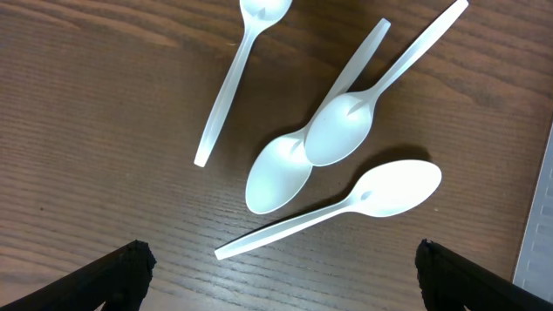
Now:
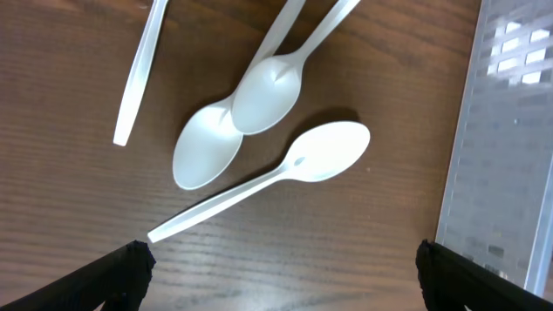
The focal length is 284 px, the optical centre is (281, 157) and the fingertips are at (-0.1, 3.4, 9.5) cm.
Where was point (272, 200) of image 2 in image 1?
[334, 230]
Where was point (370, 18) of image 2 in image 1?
[446, 58]
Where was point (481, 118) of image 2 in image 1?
out of view
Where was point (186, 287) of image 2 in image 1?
[244, 307]
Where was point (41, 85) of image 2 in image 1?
[141, 109]
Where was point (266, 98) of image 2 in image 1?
[337, 131]
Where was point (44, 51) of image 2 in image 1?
[147, 81]
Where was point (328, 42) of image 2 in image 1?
[402, 80]
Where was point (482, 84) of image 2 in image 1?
out of view
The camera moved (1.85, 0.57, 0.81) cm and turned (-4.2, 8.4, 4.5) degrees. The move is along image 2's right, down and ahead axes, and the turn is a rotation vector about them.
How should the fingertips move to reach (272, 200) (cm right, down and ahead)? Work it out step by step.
Same point in image 1: (334, 230)
Lens distortion: small
Without the rotation = (334, 230) rotated by (4.2, -8.4, -4.5) degrees = (296, 204)
Disparity in x = 296 - 272 = 24 px
Pixels from centre = 296 - 281 = 15 px
Depth = (focal length * move right - pixels from centre * move ahead) / disparity = (284 * 1.85 - 15 * 0.81) / 24 = (525.4 - 12.15) / 24 = 513.25 / 24 = 21.4 cm
Right of the camera = (x - centre x) * depth / focal length = (272 - 281) * 21.4 / 284 = -0.7 cm
Down from the camera = (y - centre y) * depth / focal length = (200 - 157) * 21.4 / 284 = 3.2 cm
Offset = (right, down, depth) - fingertips = (-0.7, 3.2, 21.4) - (-0.1, 3.4, 9.5) = (-0.6, -0.2, 11.9) cm
Would closing now pinch that exact spot? no
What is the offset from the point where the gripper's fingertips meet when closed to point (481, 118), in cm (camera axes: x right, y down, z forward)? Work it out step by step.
Same point in image 1: out of view, so can't triangulate
Depth ~ 20.3 cm
Right of the camera = (x - centre x) * depth / focal length = (481 - 281) * 20.3 / 284 = 14.3 cm
Down from the camera = (y - centre y) * depth / focal length = (118 - 157) * 20.3 / 284 = -2.8 cm
Offset = (right, down, depth) - fingertips = (14.3, -2.8, 20.3) - (-0.1, 3.4, 9.5) = (14.4, -6.2, 10.8) cm
Would closing now pinch that exact spot? no
